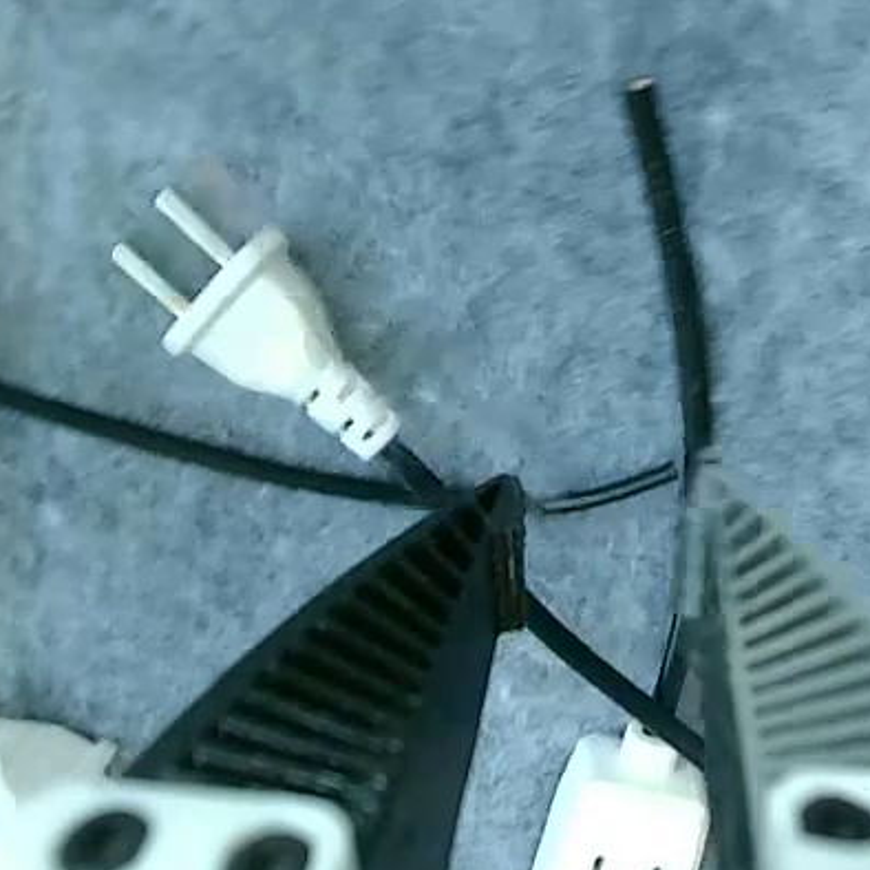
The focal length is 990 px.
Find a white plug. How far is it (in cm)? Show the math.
Position in the image: (259, 327)
Edge pixels: (234, 380), (294, 268)
Apparent span = sqrt((294 - 234)^2 + (380 - 268)^2) = 127 px
Physical span: about 2.1 cm
Depth = focal length * physical span / apparent span = 990 * 2.1 / 127 = 16.4 cm
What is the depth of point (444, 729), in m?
0.10
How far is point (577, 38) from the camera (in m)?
0.15
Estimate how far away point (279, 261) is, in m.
0.16
